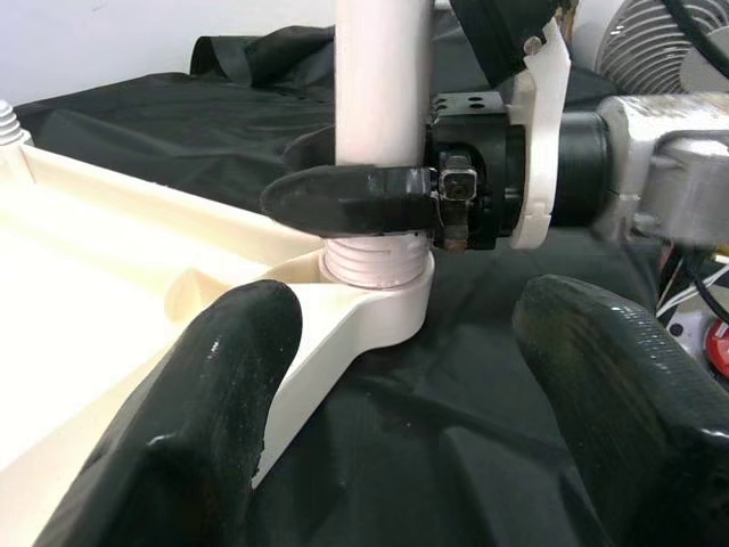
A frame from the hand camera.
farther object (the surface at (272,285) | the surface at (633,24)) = surface at (633,24)
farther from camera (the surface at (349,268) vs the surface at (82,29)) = surface at (82,29)
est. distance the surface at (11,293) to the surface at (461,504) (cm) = 24
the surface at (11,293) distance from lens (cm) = 23
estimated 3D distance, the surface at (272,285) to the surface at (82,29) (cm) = 57
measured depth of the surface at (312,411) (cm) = 19
